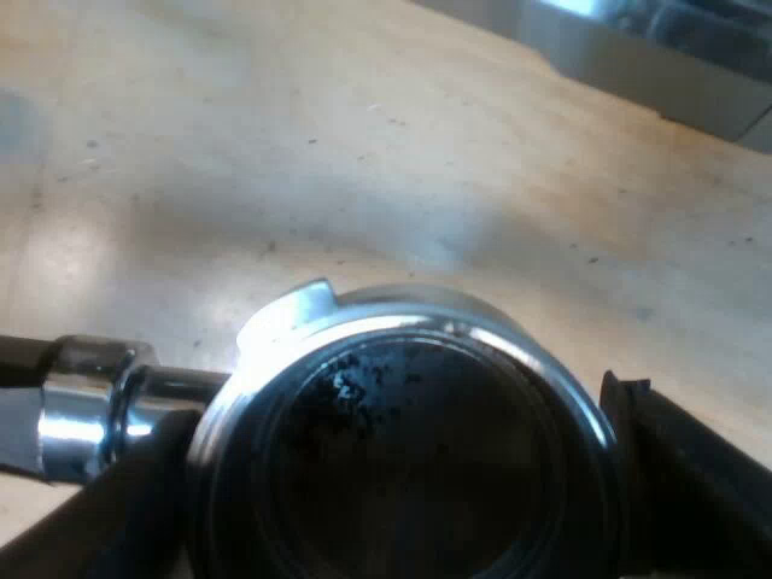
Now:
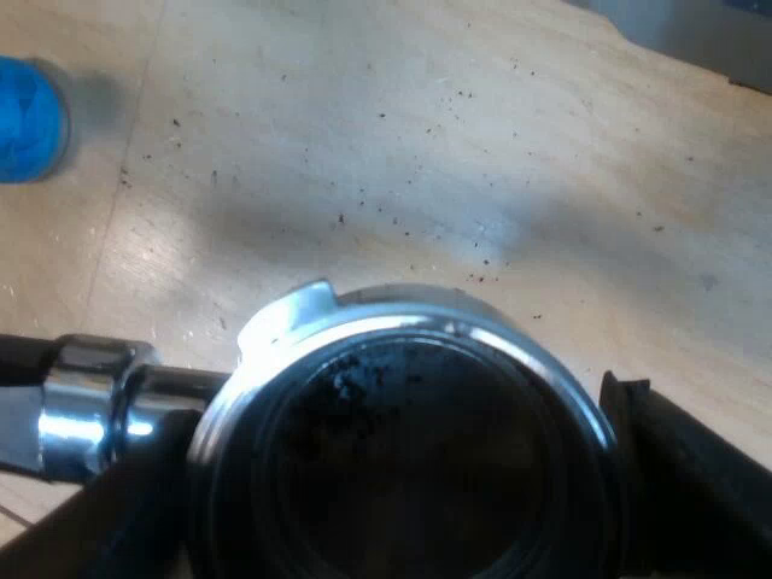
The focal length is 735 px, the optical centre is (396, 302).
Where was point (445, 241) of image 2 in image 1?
[379, 272]
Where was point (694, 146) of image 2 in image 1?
[626, 178]
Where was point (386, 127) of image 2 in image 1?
[316, 153]
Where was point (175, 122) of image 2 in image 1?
[91, 144]
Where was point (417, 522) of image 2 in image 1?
moved
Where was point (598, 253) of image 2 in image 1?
[533, 285]
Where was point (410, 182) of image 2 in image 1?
[342, 211]
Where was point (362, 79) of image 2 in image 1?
[291, 103]
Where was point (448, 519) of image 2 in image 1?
moved
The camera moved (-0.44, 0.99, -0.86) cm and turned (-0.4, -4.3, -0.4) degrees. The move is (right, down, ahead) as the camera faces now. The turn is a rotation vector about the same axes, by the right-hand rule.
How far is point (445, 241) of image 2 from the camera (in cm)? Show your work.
Match in image 1: (379, 272)
Lens distortion: small
Corrected for the turn = (379, 272) rotated by (0.4, 4.3, 0.4) degrees = (434, 267)
Parallax in y = 267 - 241 = 26 px
Pixels from centre = 267 - 302 = -35 px
Depth = (focal length * move down - pixels from centre * move ahead) / parallax = (735 * 0.99 - (-35) * (-0.86)) / 26 = (727.65 - 30.1) / 26 = 697.55 / 26 = 26.8 cm
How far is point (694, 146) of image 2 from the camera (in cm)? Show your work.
Match in image 1: (626, 178)
Lens distortion: small
Corrected for the turn = (626, 178) rotated by (0.4, 4.3, 0.4) degrees = (689, 171)
Parallax in y = 171 - 146 = 25 px
Pixels from centre = 171 - 302 = -131 px
Depth = (focal length * move down - pixels from centre * move ahead) / parallax = (735 * 0.99 - (-131) * (-0.86)) / 25 = (727.65 - 112.66) / 25 = 614.99 / 25 = 24.6 cm
